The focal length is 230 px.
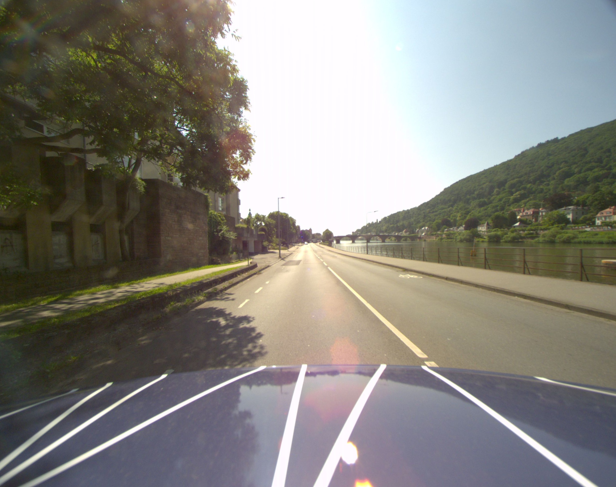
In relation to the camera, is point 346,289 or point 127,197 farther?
point 127,197

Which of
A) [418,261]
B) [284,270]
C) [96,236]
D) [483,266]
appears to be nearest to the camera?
[96,236]

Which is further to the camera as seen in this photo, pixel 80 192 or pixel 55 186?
pixel 80 192

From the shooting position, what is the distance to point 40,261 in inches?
294

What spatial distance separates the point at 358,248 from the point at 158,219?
31.9 metres

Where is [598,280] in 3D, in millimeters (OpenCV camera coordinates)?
(8517, 1093, 6948)

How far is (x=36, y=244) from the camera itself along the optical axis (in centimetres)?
737

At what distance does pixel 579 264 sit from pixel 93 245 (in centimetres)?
1754

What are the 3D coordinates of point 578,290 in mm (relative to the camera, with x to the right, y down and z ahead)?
(7930, 1400, 6946)

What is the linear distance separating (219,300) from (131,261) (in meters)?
6.81

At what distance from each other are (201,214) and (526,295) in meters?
18.1

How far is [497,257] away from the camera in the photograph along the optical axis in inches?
423

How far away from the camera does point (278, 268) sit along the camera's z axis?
699 inches

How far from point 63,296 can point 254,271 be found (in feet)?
29.1

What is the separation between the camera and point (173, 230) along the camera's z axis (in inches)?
530

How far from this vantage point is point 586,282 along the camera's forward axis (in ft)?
24.4

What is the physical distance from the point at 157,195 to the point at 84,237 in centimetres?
400

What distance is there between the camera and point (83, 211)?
9024mm

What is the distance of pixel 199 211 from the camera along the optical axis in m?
17.0

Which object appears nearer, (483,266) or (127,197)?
(127,197)

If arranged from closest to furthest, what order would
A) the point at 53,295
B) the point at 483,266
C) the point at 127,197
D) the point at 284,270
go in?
the point at 53,295 → the point at 127,197 → the point at 483,266 → the point at 284,270

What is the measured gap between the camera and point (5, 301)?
19.1 feet

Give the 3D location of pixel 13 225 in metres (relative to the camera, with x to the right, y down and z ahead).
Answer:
(-9.01, -0.55, 7.02)
